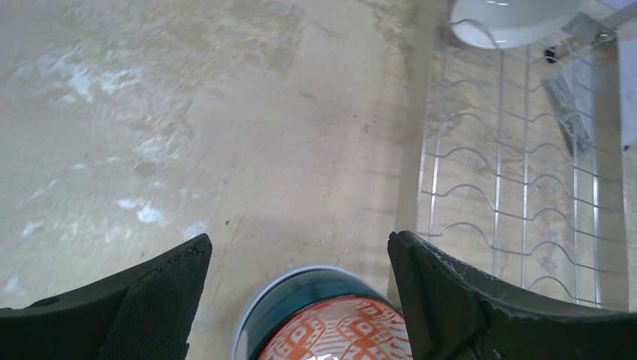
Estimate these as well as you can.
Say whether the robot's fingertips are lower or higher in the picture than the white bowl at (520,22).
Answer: lower
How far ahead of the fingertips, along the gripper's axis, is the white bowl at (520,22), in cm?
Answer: 28.3
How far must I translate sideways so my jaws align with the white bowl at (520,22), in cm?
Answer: right 22.3
